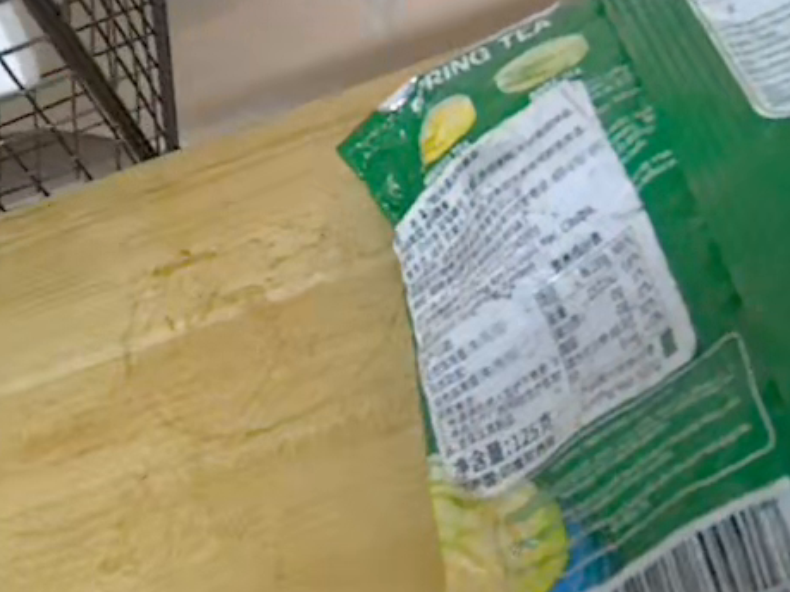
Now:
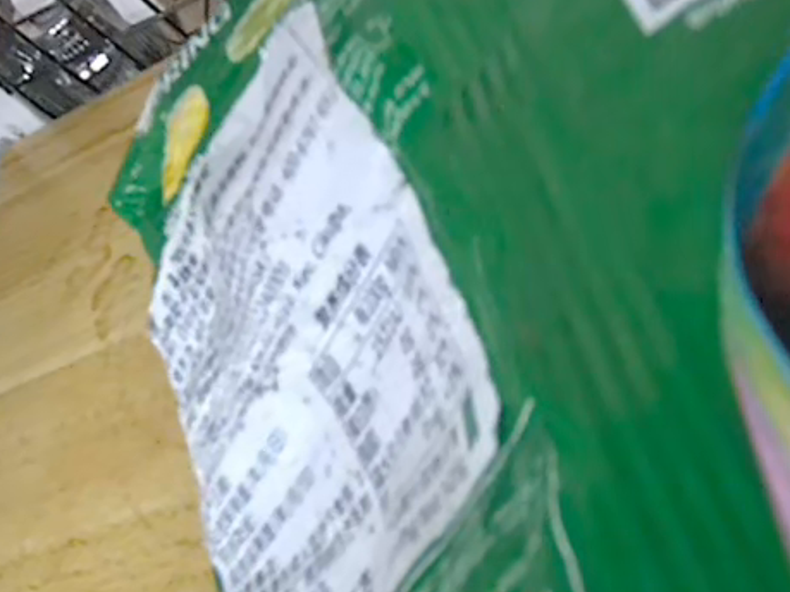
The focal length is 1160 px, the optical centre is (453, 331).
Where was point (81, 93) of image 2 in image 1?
out of view
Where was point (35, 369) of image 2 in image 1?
out of view
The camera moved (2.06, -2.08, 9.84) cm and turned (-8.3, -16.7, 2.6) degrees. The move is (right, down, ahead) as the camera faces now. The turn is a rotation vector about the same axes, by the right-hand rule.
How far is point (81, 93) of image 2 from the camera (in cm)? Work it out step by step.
Same point in image 1: out of view, so can't triangulate
Estimated depth ≈ 23.7 cm
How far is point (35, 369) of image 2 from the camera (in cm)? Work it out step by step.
Same point in image 1: out of view, so can't triangulate
Estimated depth ≈ 19.1 cm
